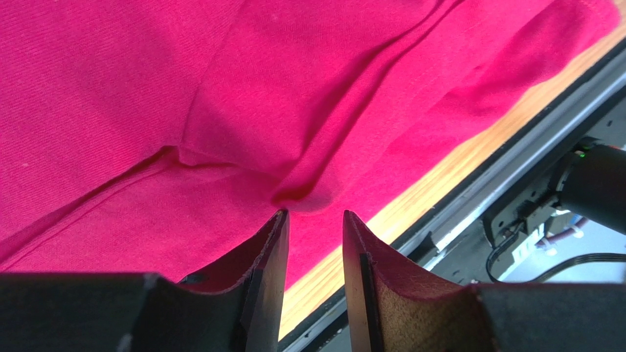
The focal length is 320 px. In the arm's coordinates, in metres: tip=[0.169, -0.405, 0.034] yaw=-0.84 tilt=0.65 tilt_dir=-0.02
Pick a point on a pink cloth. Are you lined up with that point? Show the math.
Pink cloth: pixel (301, 101)
Where the gripper would land if lowered vertically: (312, 215)
Offset right in the image ≈ -0.002 m
Offset up in the image ≈ 0.053 m
Image right, in the arm's axes = (cos(yaw), sin(yaw)) = (cos(-0.84), sin(-0.84)) = (0.667, -0.745)
Image up, in the arm's axes = (-sin(yaw), cos(yaw)) = (0.745, 0.667)
Move = offset right · image right + offset up · image up = -0.002 · (0.667, -0.745) + 0.053 · (0.745, 0.667) = (0.038, 0.037) m
Target = tip + move = (0.169, -0.405) + (0.038, 0.037) = (0.207, -0.368) m
Distance to move = √(0.038² + 0.037²) = 0.053 m
Lined up (within 0.02 m)? 0.053 ≥ 0.02, so no
